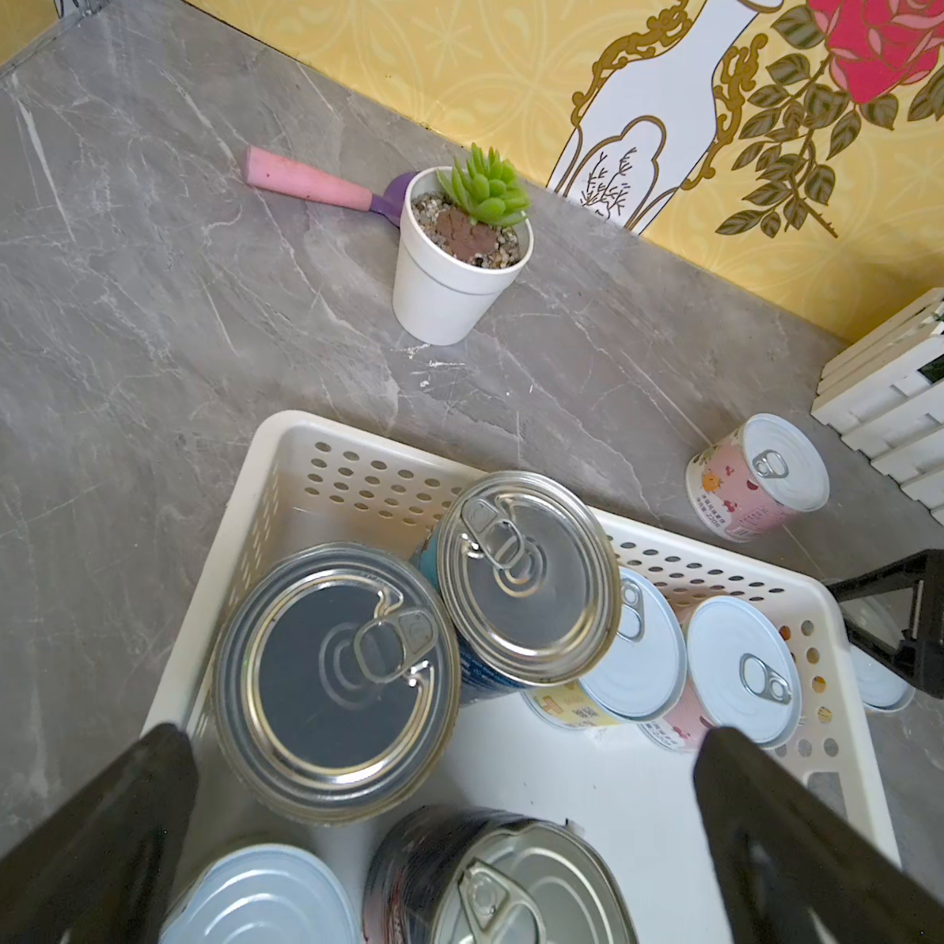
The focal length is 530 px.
For the fingertips to be even with the pink-labelled can at pixel (756, 480), the arm must advance 26.3 cm.
In the wrist view, the vertical jog that puts the tool tip in line with the white pot at pixel (445, 293) is 1.8 cm up.
Distance from the fingertips to the tall metal-topped can at pixel (519, 562): 13.3 cm.
To line the gripper up with the pink-labelled can at pixel (756, 480), it needs to move 22.6 cm to the right.
The sideways and vertical offset from the gripper's axis to the dark-labelled can at pixel (487, 876) is 1.7 cm to the right and 10.3 cm down.
